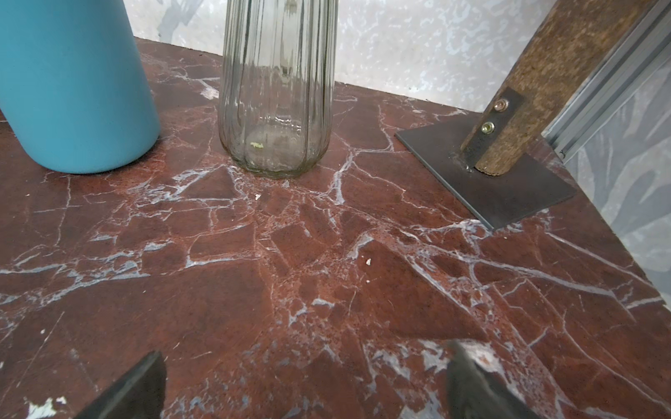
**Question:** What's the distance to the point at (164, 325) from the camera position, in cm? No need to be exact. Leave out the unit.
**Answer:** 15

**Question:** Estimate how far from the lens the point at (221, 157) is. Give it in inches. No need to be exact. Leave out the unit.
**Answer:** 10

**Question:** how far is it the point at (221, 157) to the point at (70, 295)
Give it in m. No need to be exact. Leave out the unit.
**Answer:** 0.15

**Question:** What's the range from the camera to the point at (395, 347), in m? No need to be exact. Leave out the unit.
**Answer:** 0.18

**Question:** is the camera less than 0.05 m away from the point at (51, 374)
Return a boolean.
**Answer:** False

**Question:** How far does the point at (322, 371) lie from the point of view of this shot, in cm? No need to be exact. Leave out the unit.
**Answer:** 16

